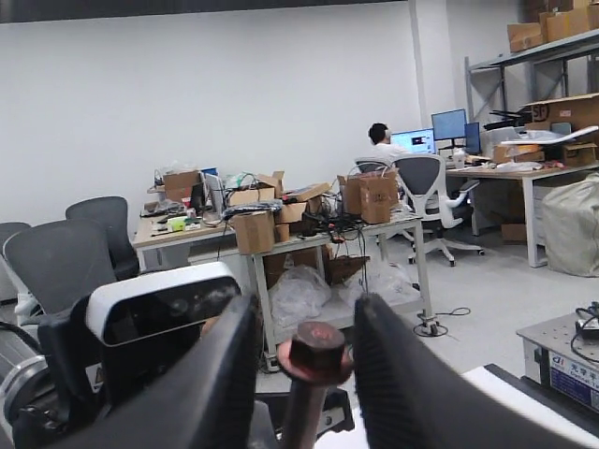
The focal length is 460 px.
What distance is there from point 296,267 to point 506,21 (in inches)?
162.53

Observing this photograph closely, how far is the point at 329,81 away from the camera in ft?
14.870

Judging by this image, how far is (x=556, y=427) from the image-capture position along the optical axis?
66.7cm

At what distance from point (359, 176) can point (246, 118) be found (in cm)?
196.6

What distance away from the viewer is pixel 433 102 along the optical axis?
4.894 meters

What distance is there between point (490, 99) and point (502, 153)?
1.842 metres

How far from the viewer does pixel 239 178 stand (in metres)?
3.285

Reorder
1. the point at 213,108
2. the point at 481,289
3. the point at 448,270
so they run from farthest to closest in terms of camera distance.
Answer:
the point at 213,108
the point at 448,270
the point at 481,289

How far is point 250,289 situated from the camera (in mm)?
2716

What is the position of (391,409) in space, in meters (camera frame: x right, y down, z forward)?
(0.013, 0.031, 0.070)

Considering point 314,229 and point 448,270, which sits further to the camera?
point 448,270

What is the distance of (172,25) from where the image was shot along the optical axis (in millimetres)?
4026

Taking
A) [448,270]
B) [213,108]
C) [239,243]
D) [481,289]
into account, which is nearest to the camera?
[239,243]

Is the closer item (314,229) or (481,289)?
(314,229)

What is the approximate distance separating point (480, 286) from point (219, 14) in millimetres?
3186

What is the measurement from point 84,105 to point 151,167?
72.4cm

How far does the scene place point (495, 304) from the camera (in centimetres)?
281.3

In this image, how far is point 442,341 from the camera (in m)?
2.438

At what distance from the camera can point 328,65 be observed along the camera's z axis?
4526 millimetres

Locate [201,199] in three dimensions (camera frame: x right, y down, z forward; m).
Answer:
(-0.811, -0.022, 3.590)

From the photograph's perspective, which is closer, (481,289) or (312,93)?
(481,289)

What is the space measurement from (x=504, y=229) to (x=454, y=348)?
2.016 metres

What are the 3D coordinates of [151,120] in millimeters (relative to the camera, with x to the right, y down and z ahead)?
(-1339, -719, 3993)
